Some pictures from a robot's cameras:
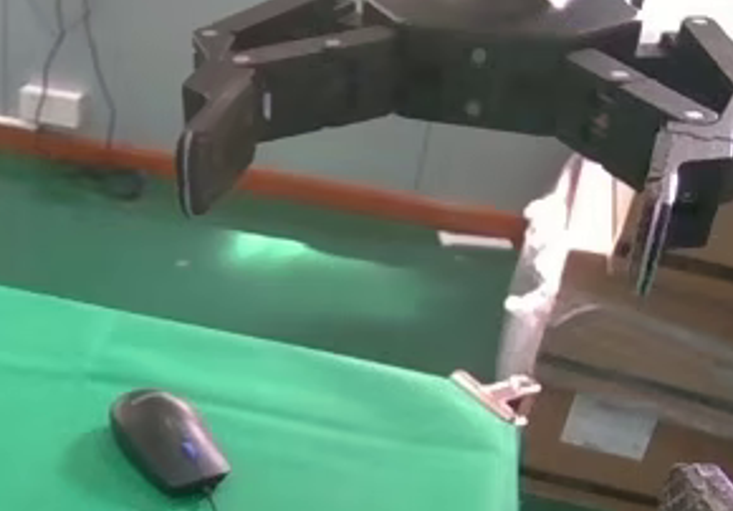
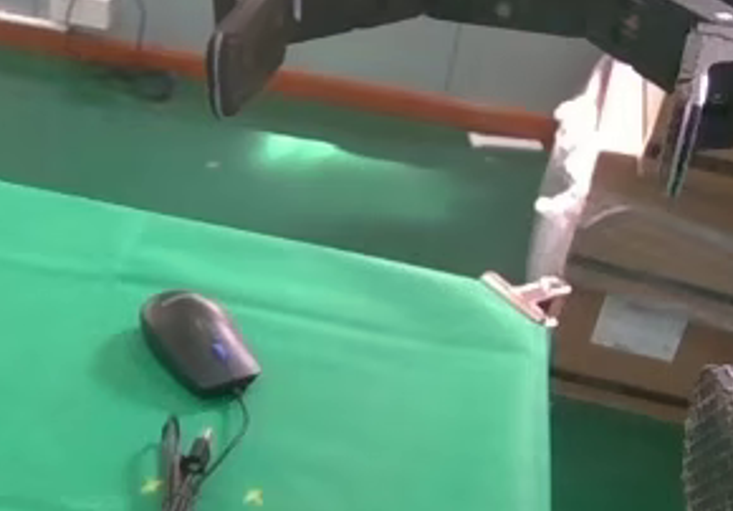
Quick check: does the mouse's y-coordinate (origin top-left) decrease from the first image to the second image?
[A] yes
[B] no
A
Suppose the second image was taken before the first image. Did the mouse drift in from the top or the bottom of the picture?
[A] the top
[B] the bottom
A
